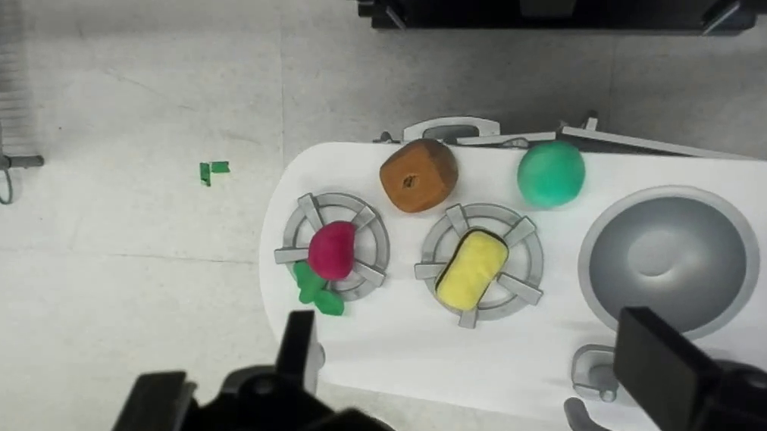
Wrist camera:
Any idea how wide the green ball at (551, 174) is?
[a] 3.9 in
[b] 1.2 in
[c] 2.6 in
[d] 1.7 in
c
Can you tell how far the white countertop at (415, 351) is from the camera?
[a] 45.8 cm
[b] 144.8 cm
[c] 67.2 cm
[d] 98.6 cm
c
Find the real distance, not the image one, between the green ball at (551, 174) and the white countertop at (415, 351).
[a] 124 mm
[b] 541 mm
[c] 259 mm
c
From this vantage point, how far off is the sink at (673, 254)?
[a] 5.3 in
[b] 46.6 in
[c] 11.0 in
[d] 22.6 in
d
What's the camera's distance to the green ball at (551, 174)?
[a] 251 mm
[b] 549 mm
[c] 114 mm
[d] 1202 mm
b
